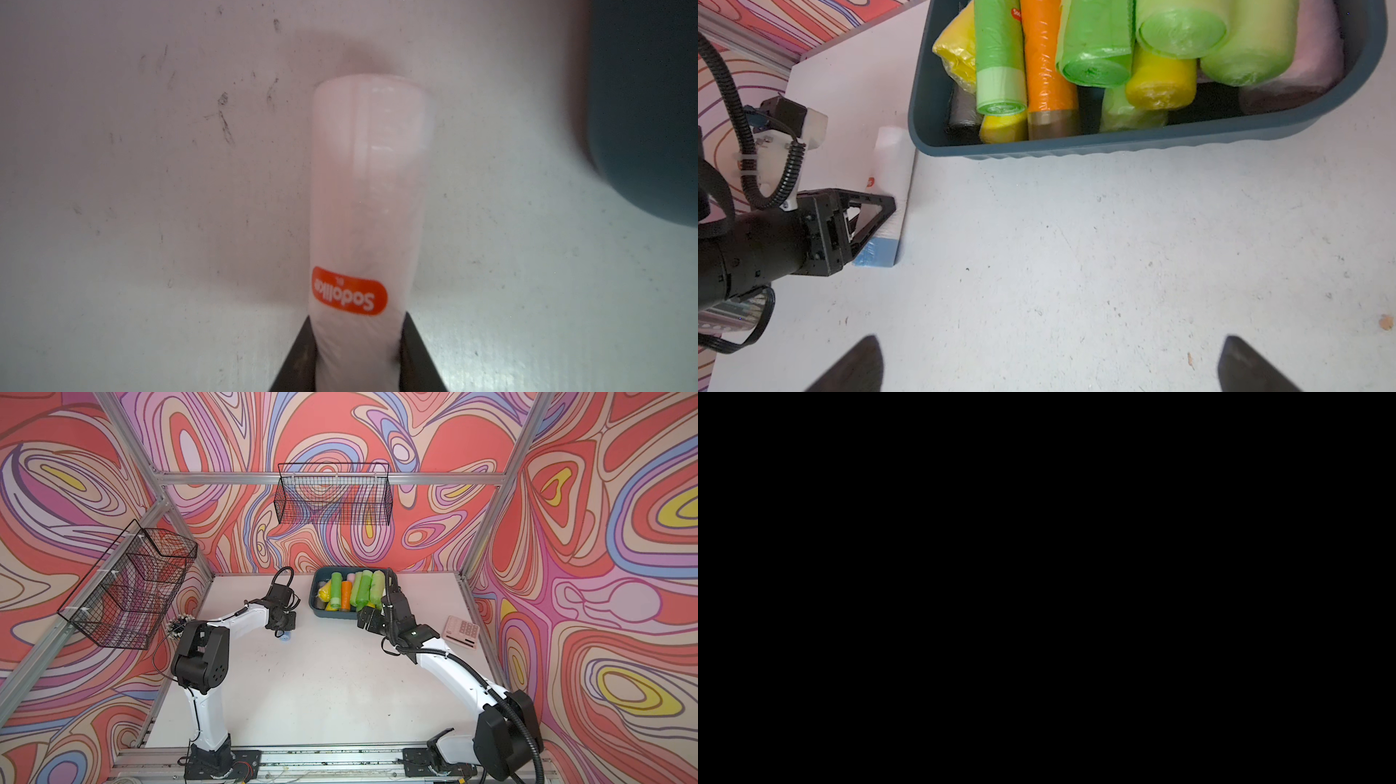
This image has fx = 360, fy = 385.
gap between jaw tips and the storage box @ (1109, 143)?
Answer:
158 millimeters
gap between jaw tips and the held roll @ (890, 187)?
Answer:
385 millimeters
